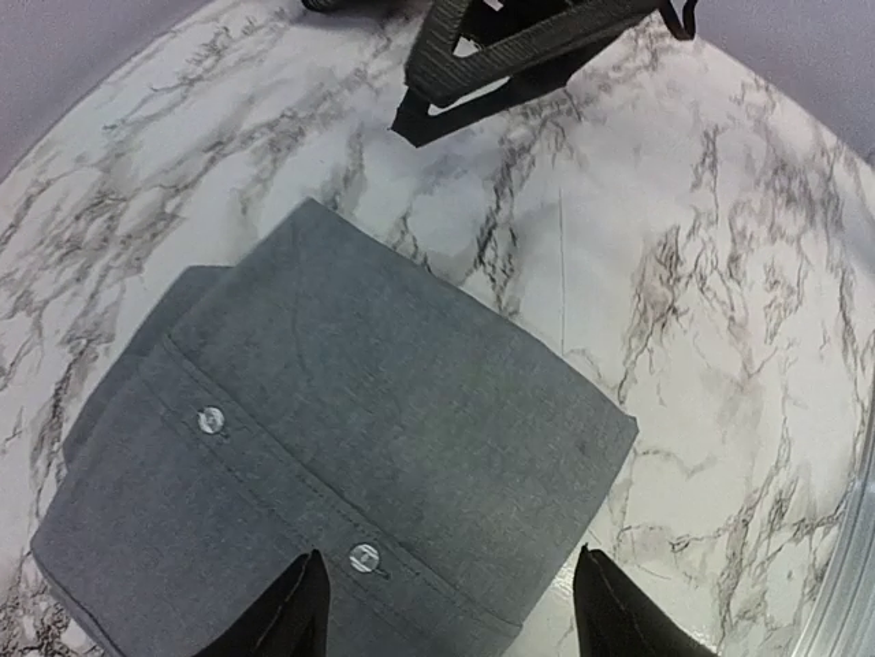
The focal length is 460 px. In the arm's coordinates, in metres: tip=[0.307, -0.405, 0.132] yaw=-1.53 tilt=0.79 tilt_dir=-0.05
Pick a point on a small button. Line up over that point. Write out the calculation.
Small button: pixel (211, 418)
Spot straight below the gripper: (432, 543)
Gap right in the picture: about -0.099 m
Gap up in the picture: about 0.050 m
Picture right, in the arm's axes = (cos(yaw), sin(yaw)) = (cos(-1.53), sin(-1.53)) = (0.041, -0.999)
Picture up, in the arm's axes = (-sin(yaw), cos(yaw)) = (0.999, 0.041)
Move = gap right * picture right + gap up * picture up = -0.099 * (0.041, -0.999) + 0.050 * (0.999, 0.041) = (0.046, 0.101) m
New position = tip + move = (0.307, -0.405) + (0.046, 0.101) = (0.353, -0.304) m
Distance to move = sqrt(0.046^2 + 0.101^2) = 0.111 m
Already lined up (within 0.02 m)? 0.111 >= 0.02, so no
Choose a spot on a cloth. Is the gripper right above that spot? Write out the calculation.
Cloth: pixel (402, 423)
Spot straight below the gripper: (432, 543)
Gap right in the picture: about -0.013 m
Gap up in the picture: about 0.052 m
Picture right, in the arm's axes = (cos(yaw), sin(yaw)) = (cos(-1.53), sin(-1.53)) = (0.041, -0.999)
Picture up, in the arm's axes = (-sin(yaw), cos(yaw)) = (0.999, 0.041)
Move = gap right * picture right + gap up * picture up = -0.013 * (0.041, -0.999) + 0.052 * (0.999, 0.041) = (0.051, 0.015) m
New position = tip + move = (0.307, -0.405) + (0.051, 0.015) = (0.358, -0.390) m
Distance to move = sqrt(0.051^2 + 0.015^2) = 0.053 m
Lined up (within 0.02 m)? 0.053 >= 0.02, so no
